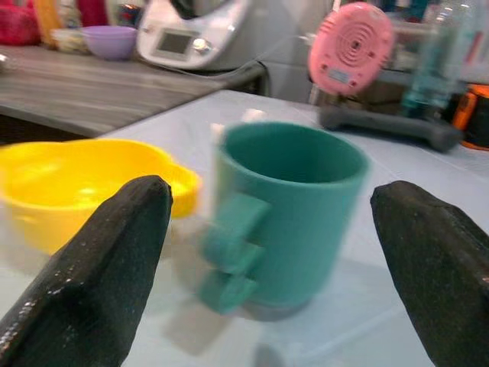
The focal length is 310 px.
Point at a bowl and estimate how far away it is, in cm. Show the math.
Pixel: (111, 42)
Edges: (86, 43), (134, 43)
Size in pixels = 134 - 86 = 48 px
Actual size ≈ 12.8 cm
Depth = focal length × actual size / size in pixels = 310 × 12.8 / 48 = 82.7 cm
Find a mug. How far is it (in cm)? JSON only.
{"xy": [248, 250], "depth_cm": 14.6}
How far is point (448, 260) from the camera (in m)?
0.07
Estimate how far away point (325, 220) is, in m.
0.14
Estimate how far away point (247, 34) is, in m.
0.82
